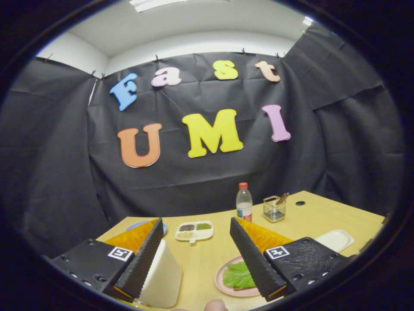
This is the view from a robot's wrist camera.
How much farther from the viewer is the spot at x=262, y=116 than the red cap at x=243, y=186? Round it. About 0.41 meters.
Report the depth value at the spot at x=173, y=142. Round it. About 0.86 meters.
Could you estimate how far the small white divided dish at x=194, y=231 is from the camera? Round it. About 0.50 meters.
By how much does the camera's distance to the spot at x=126, y=115 exceed its distance to the spot at x=240, y=193? Round it. About 0.35 meters.
The spot at x=171, y=112 and the spot at x=312, y=202: which of them is farther from the lens? The spot at x=171, y=112.
what depth is the spot at x=306, y=146 at
Round it. About 0.86 meters.
